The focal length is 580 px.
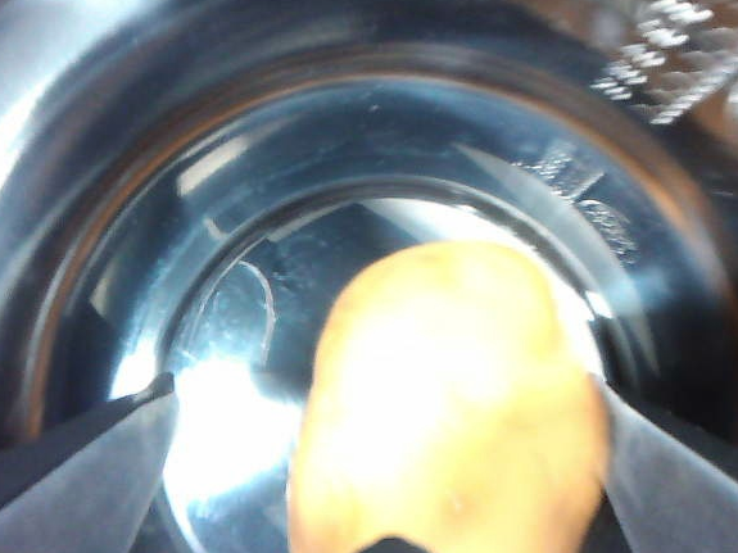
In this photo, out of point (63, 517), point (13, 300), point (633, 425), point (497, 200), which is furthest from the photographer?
point (497, 200)

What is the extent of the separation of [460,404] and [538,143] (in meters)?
0.07

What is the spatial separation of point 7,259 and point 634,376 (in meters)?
0.15

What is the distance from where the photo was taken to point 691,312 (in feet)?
0.43

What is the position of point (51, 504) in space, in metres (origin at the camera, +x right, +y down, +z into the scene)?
(-0.042, 0.031, 0.079)

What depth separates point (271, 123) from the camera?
5.68 inches

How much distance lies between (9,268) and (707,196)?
0.15 m

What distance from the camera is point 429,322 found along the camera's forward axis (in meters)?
0.10

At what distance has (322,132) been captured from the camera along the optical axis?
14.8 cm

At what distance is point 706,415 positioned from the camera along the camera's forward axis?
131 mm

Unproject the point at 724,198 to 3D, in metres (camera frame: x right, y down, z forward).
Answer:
(0.070, -0.016, 0.113)

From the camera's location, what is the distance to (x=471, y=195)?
159mm

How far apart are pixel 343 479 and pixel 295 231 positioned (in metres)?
0.09

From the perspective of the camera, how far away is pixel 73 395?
14.7cm

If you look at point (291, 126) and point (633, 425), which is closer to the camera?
point (633, 425)

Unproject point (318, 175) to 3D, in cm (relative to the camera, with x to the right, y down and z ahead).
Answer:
(-1.4, -2.8, 15.8)

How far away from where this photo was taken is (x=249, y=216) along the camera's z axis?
161 mm

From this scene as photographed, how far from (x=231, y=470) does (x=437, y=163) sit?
3.94 inches

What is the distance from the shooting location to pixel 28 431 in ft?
0.45

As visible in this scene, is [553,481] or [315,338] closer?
[553,481]

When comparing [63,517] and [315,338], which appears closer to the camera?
[63,517]

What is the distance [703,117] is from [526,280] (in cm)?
4.4

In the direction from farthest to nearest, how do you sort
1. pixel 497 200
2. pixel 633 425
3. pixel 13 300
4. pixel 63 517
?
pixel 497 200
pixel 13 300
pixel 633 425
pixel 63 517
